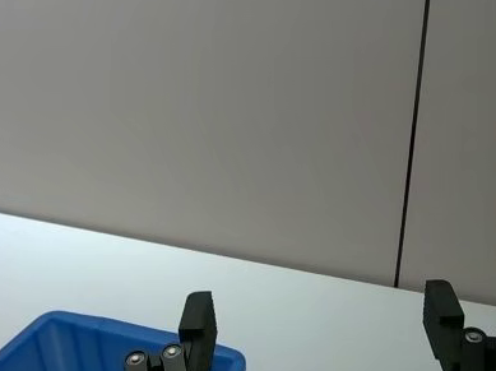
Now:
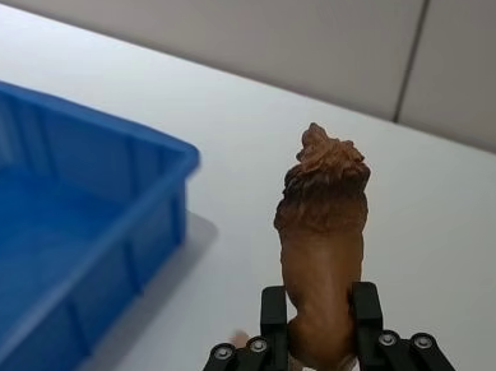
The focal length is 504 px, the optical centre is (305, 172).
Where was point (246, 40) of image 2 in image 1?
[258, 229]
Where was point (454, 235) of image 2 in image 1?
out of view
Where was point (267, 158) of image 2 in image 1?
[294, 342]
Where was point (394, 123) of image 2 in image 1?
[396, 287]
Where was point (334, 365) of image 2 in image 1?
out of view
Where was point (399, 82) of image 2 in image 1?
[399, 252]
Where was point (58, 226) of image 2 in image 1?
out of view
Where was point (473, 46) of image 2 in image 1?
[457, 217]
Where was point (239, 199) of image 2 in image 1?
out of view
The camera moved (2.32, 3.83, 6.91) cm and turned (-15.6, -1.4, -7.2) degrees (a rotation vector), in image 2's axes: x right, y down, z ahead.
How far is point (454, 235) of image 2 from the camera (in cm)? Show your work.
Match in image 1: out of view, so can't triangulate
Depth ≈ 38.8 cm
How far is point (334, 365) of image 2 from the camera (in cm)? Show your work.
Match in image 1: out of view, so can't triangulate
Depth ≈ 15.8 cm
